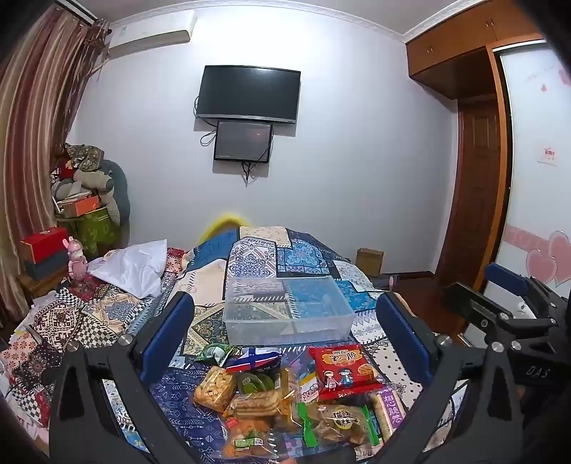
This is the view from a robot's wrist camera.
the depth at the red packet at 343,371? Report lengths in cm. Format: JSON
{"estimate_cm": 25.9}
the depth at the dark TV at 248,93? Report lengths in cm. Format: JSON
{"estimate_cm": 131.4}
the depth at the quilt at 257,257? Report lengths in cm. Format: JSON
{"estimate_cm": 75.9}
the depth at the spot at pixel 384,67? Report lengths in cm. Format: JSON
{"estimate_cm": 141.1}
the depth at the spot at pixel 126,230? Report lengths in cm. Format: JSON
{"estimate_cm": 150.6}
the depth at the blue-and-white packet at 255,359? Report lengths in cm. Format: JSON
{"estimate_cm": 28.3}
